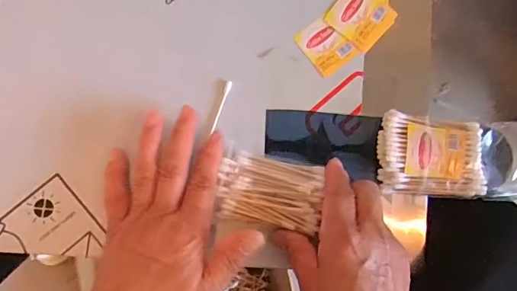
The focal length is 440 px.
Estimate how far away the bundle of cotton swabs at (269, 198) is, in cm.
33.0
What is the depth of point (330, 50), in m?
0.357
